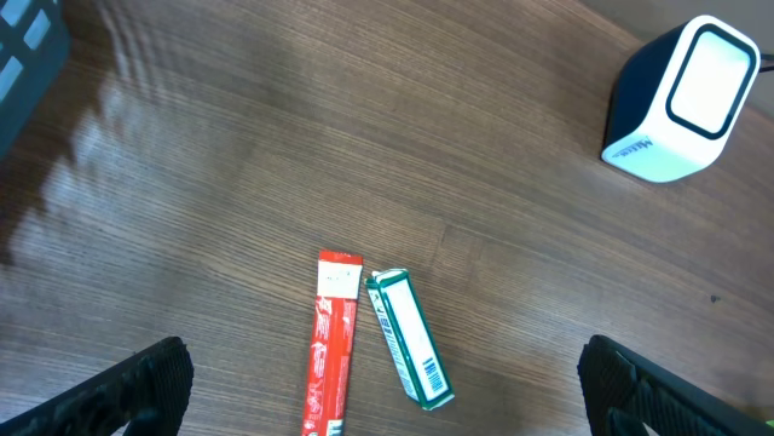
Compared with the jaws, the red packet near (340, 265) is off to the left.
To line up with the green box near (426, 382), the gripper must shift right.
The depth of the green box is 26.7 centimeters.
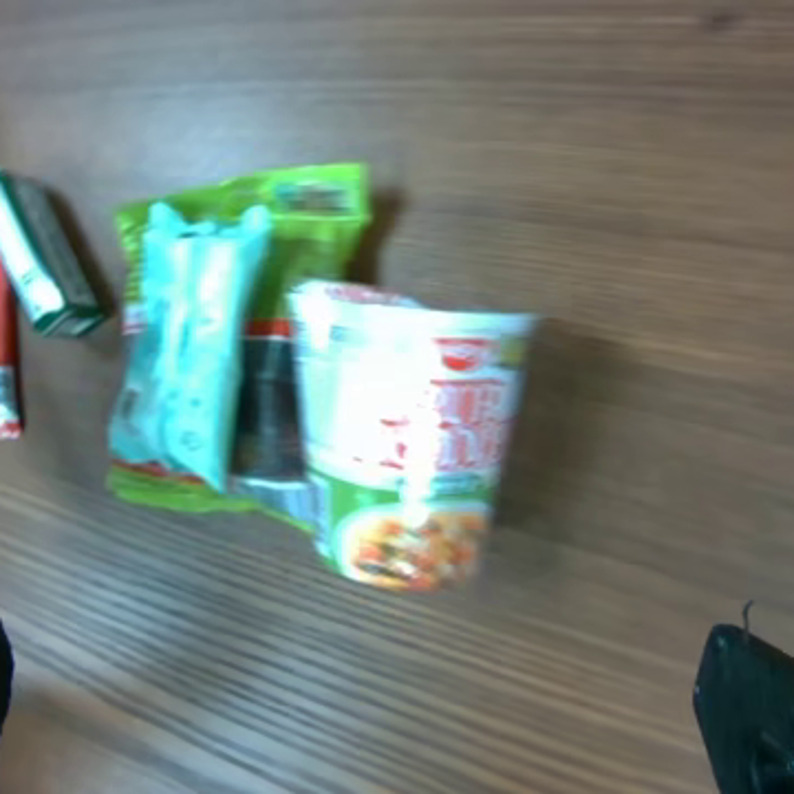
Compared with the jaws, the green snack bag near (312, 197) is off to the left.
The depth of the green snack bag near (312, 197) is 32.9 centimeters.
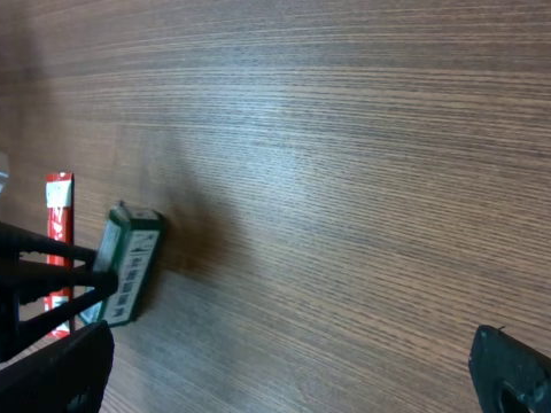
Compared with the jaws, the green box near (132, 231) is off to the left.
The depth of the green box is 26.5 centimeters.
